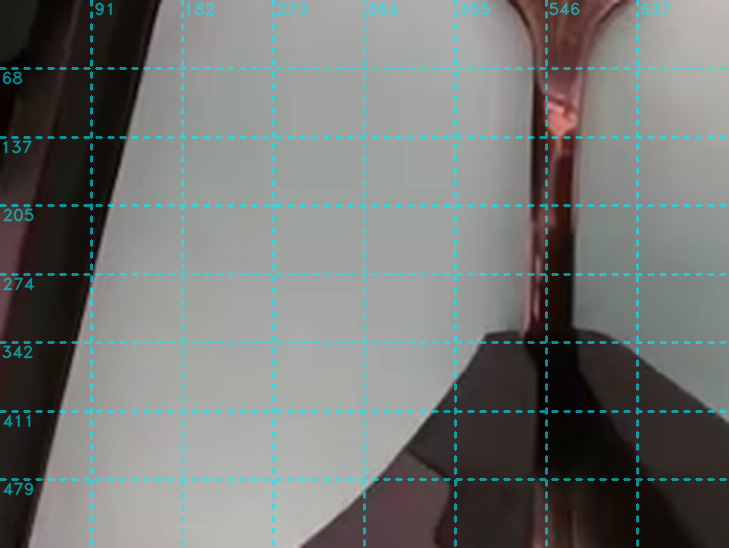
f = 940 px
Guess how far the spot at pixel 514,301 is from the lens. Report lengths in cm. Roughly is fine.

11 centimetres

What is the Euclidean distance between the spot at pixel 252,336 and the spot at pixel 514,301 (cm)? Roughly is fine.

3 centimetres

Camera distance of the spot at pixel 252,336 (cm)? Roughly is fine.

12 centimetres

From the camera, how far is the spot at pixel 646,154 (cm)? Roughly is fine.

10 centimetres

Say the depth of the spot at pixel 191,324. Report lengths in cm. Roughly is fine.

12 centimetres

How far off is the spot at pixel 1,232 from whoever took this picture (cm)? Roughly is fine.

11 centimetres

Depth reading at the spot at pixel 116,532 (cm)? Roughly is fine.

13 centimetres

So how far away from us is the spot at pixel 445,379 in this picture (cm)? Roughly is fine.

11 centimetres

